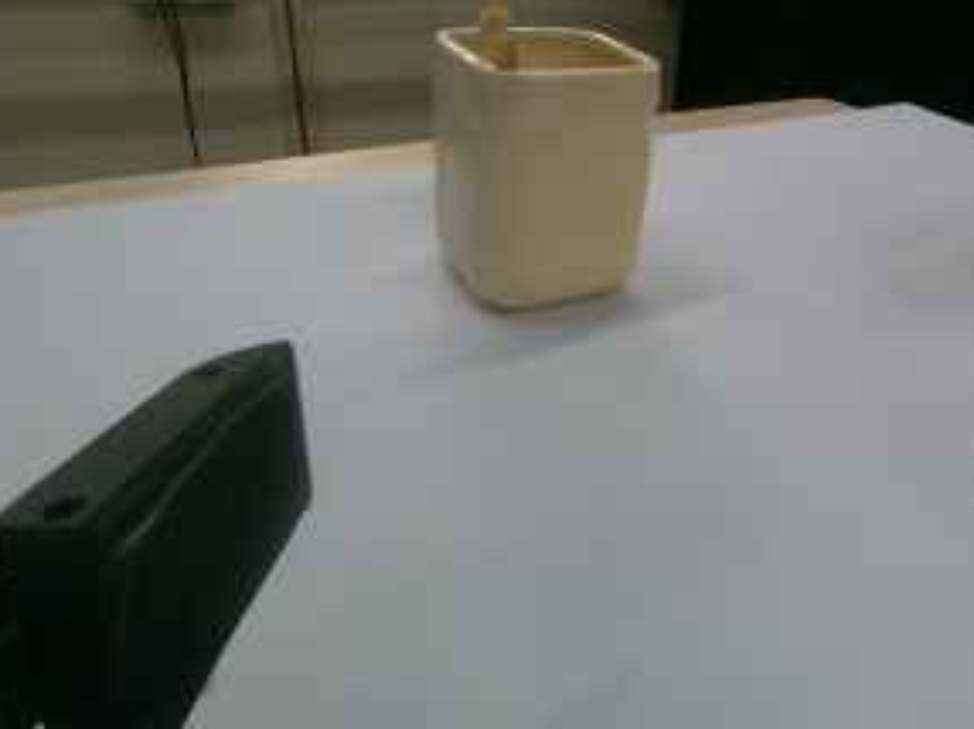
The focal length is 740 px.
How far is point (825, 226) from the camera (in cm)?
45.5
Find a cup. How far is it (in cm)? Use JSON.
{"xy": [543, 124], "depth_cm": 29.0}
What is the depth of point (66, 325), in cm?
30.6
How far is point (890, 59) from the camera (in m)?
1.314
